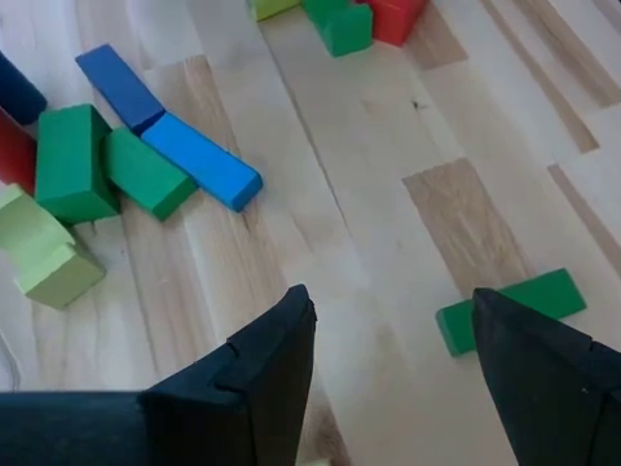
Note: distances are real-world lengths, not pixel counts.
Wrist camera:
Report the point-to-point distance between the spot at pixel (x=337, y=171) and the spot at pixel (x=9, y=69).

8.1 inches

Is the spot at pixel (x=142, y=364) farther from the camera than the spot at pixel (x=337, y=171)?

No

what is distance of the spot at pixel (x=0, y=259) to the camera

10.0 inches

checking depth order, the spot at pixel (x=64, y=386) or the spot at pixel (x=9, y=69) nearer the camera?

The spot at pixel (x=64, y=386)

Camera-to-spot at pixel (x=202, y=225) range?

10.0 inches

